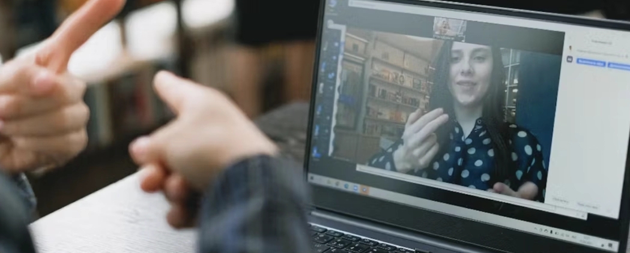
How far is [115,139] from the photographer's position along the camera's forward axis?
319 cm

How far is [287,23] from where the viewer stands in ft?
10.1

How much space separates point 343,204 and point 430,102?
0.69 feet

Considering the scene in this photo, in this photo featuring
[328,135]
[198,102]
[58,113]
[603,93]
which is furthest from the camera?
[328,135]

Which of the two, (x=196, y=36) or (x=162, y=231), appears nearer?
(x=162, y=231)

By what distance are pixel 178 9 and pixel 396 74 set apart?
2288 mm

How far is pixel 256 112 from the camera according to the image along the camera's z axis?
144 inches

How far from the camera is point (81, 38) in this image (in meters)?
0.79

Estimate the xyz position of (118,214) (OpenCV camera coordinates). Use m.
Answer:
(-0.30, 0.14, 1.29)

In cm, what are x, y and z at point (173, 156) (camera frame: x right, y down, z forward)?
(-10, 2, 57)

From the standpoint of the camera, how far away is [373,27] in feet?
3.80

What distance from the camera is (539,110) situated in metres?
1.04

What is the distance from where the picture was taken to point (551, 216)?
1.05 m

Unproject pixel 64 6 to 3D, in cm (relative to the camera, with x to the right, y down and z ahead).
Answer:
(-83, -40, 280)

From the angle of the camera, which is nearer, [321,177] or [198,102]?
[198,102]

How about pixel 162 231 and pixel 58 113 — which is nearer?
pixel 58 113

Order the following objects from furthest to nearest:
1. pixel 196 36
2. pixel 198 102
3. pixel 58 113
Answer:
1. pixel 196 36
2. pixel 58 113
3. pixel 198 102

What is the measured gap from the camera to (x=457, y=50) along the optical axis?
3.57 feet

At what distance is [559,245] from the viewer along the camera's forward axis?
1.05m

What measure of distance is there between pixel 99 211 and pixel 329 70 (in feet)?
1.40

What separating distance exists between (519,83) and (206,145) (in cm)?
56

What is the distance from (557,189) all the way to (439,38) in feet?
0.81

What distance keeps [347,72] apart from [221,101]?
57cm
